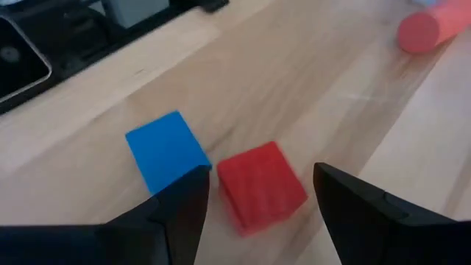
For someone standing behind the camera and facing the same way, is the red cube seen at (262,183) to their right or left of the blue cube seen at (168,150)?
right
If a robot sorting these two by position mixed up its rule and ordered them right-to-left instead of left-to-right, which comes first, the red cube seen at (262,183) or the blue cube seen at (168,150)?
the red cube
